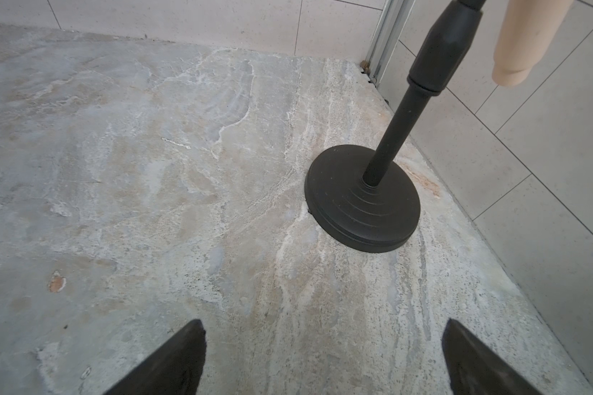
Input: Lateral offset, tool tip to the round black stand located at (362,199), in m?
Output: Roughly 0.038 meters to the right.
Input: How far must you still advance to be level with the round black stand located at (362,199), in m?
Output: Close to 0.139 meters.
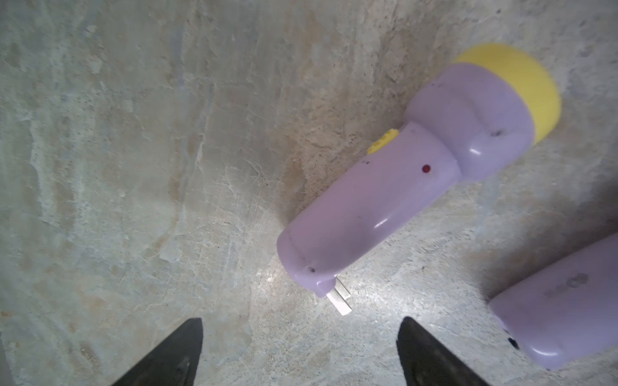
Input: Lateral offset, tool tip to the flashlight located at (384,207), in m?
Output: Roughly 0.038 meters to the right.
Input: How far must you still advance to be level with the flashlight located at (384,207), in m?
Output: Close to 0.024 meters.
